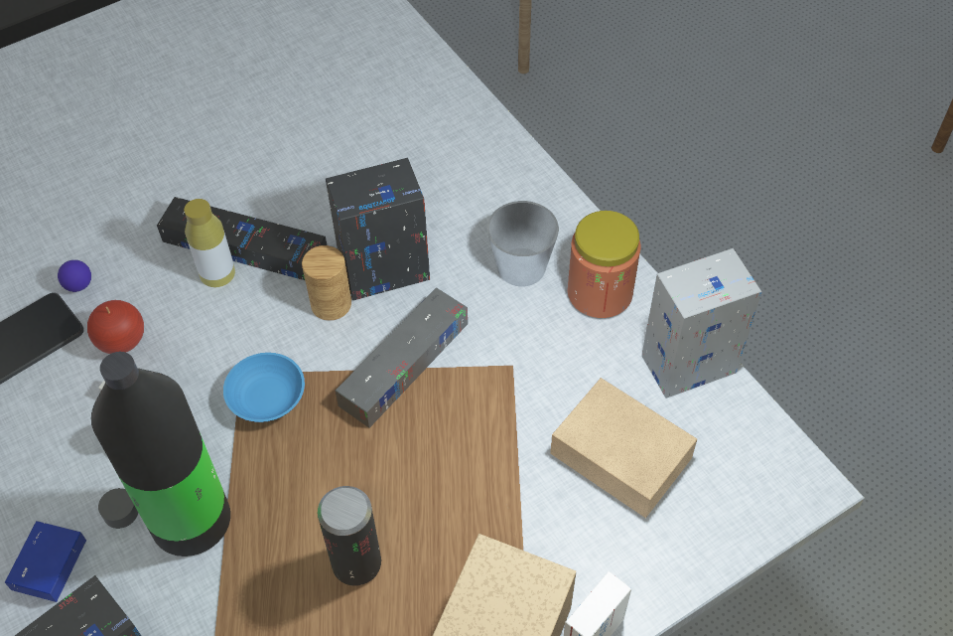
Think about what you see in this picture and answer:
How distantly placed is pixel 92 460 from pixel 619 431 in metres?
0.593

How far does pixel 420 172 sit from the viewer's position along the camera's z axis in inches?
62.79

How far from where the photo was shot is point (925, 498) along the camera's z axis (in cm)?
229.0

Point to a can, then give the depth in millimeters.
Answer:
(349, 535), 1157 millimeters

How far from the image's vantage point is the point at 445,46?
5.684 feet

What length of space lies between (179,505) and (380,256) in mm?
392

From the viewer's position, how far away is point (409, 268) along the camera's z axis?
1.461 metres

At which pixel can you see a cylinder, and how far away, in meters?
(327, 282), 1.396 meters

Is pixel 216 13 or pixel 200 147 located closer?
pixel 200 147

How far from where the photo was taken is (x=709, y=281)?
4.211 feet

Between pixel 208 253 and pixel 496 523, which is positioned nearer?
pixel 496 523

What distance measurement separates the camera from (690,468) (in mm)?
1340

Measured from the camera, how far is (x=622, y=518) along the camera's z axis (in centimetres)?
130.7

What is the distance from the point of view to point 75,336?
144.4 centimetres

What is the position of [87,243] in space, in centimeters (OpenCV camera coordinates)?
(-49.7, -9.4, 153.2)

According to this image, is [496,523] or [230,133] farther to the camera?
[230,133]

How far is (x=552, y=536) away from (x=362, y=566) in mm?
211

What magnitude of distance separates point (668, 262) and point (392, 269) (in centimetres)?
127.9

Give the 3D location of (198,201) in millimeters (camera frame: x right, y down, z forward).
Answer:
(-327, -137, 1406)
